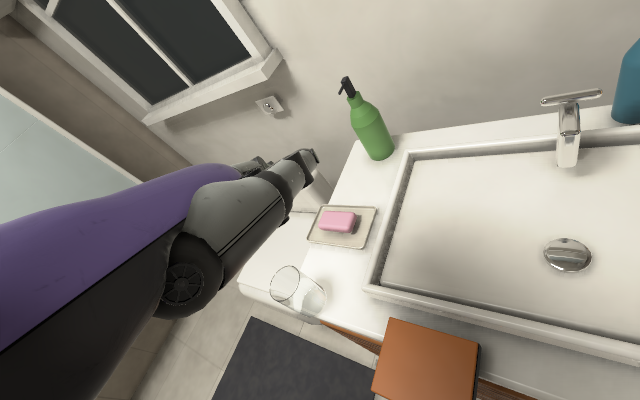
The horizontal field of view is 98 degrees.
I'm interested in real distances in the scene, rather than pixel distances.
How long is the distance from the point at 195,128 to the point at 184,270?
5.978 ft

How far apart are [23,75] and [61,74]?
16.2cm

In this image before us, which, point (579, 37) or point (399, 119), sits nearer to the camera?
point (579, 37)

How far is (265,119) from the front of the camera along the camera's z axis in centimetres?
138.1

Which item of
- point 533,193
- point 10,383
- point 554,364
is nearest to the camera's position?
point 10,383

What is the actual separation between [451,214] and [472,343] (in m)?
0.240

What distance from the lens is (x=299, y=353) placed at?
1.451 metres

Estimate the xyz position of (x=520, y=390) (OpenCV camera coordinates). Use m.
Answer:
(0.280, 0.266, 0.388)

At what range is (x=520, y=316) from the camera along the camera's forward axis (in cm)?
41.6

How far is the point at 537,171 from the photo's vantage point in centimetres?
52.3

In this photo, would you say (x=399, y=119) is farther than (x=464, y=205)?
Yes

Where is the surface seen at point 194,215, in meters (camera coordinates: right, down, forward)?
(-0.058, 0.007, 0.129)

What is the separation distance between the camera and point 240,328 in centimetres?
177.6

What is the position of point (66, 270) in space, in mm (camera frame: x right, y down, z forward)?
(-70, 19, 76)

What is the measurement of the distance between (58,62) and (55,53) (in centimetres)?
4.8

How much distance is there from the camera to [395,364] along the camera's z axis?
1.464 ft

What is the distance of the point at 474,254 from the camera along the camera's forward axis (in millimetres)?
494

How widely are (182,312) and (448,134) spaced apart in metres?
0.755

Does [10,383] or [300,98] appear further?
[300,98]

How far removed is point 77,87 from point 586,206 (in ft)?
7.710

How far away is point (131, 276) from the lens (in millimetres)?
91

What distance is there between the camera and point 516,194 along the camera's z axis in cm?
51.8

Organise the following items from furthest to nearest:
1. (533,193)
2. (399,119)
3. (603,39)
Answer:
(399,119) → (603,39) → (533,193)
